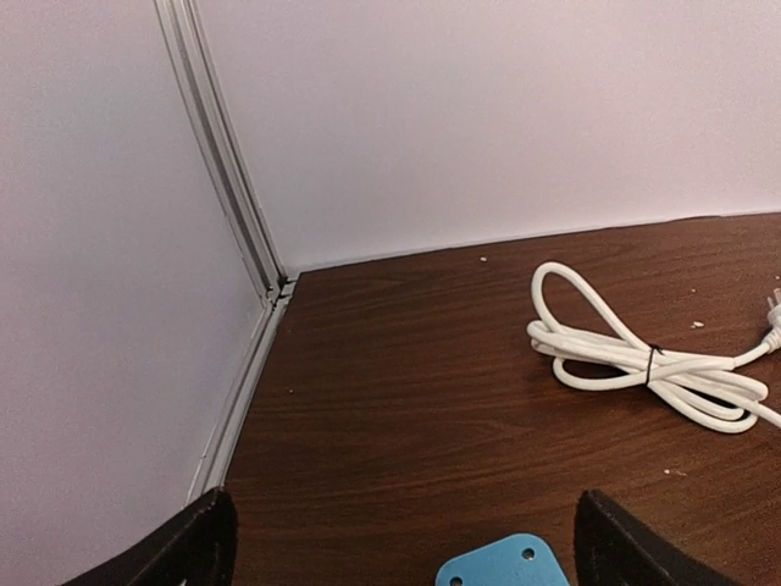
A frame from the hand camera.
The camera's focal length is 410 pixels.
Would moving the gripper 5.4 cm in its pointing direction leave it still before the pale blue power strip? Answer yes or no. no
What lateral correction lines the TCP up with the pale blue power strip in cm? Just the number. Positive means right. +5.3
